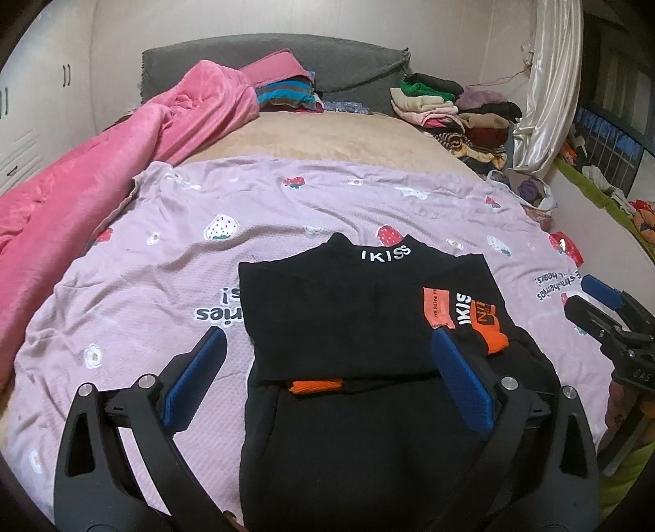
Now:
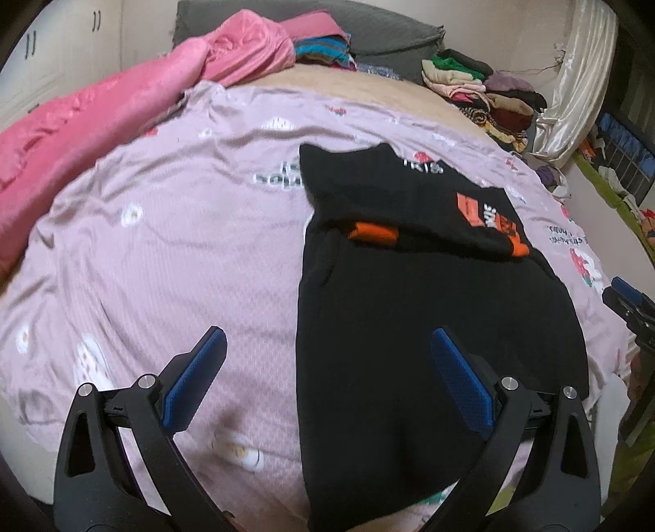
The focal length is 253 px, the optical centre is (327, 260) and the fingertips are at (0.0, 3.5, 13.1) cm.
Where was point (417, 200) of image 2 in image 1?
[372, 320]
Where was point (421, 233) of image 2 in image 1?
[373, 377]
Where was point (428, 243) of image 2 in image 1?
[382, 382]
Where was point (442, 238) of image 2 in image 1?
[399, 375]
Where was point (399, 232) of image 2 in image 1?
[346, 381]
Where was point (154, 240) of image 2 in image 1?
[114, 384]
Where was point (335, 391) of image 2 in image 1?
out of view
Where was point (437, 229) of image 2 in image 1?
[393, 365]
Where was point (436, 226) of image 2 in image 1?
[393, 357]
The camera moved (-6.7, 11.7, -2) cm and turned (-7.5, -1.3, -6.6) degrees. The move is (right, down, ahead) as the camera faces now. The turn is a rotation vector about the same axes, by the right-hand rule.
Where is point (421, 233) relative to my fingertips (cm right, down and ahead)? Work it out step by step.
In image 1: (373, 377)
Lens distortion: too large to triangulate
Depth by eye ≈ 26.0 cm
Right of the camera ≈ 10.3 cm
Down from the camera ≈ -3.0 cm
From the fingertips = (right, down, depth) - fingertips = (10.3, -3.0, 26.0) - (0.0, 3.5, 13.1) = (10.3, -6.5, 12.9) cm
Is that point where the fingertips would close? no
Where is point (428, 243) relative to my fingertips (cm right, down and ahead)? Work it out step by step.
In image 1: (382, 382)
Lens distortion: too large to triangulate
Depth by eye ≈ 26.5 cm
Right of the camera ≈ 11.2 cm
Down from the camera ≈ -1.9 cm
From the fingertips = (right, down, depth) - fingertips = (11.2, -1.9, 26.5) - (0.0, 3.5, 13.1) = (11.2, -5.4, 13.4) cm
Is that point where the fingertips would close? no
